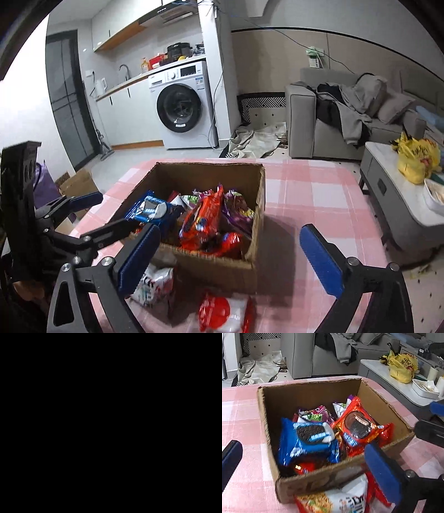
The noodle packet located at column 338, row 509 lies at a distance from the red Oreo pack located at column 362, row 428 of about 14 centimeters.
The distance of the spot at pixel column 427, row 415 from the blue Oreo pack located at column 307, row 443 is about 112 centimeters.
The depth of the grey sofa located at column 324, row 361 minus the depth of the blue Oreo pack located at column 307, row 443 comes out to 123 centimeters.
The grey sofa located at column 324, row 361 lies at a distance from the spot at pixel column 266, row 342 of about 129 centimeters.
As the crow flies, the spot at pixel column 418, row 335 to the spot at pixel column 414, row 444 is 474 centimeters.
